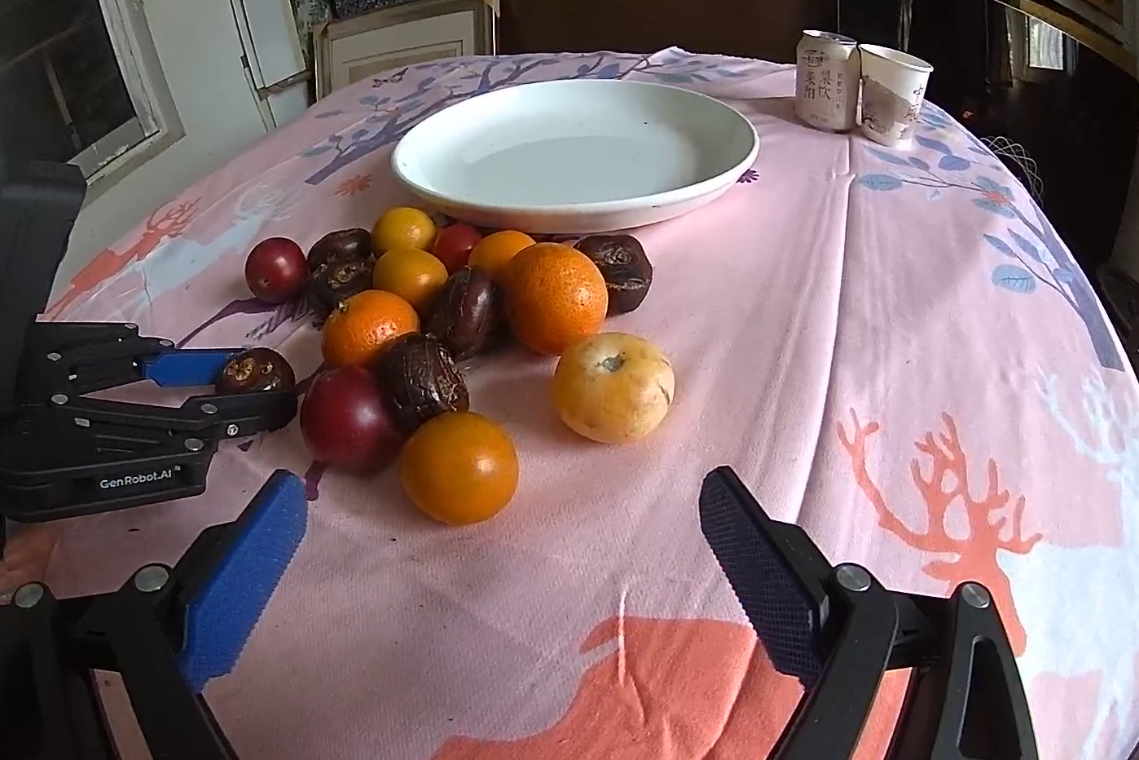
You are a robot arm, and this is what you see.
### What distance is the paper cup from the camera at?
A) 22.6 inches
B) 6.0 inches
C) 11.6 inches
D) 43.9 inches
C

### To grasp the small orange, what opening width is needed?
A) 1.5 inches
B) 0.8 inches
A

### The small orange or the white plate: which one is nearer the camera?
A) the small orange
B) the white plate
A

